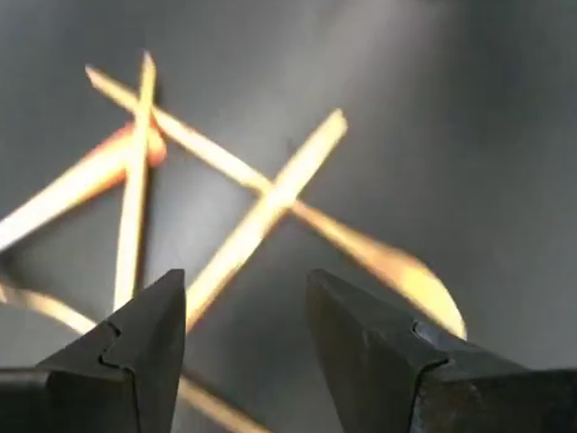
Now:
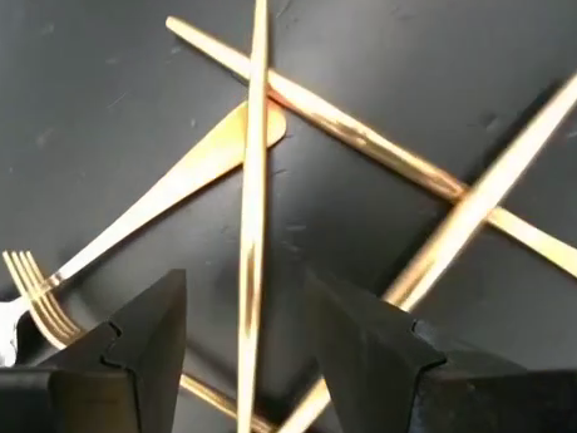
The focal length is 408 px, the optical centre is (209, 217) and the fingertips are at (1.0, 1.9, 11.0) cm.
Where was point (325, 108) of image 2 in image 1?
[187, 132]
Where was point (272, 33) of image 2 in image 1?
[157, 85]
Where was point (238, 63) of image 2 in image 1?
[131, 102]
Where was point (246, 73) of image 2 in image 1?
[134, 111]
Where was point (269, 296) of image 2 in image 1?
[143, 267]
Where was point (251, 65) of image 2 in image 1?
[139, 104]
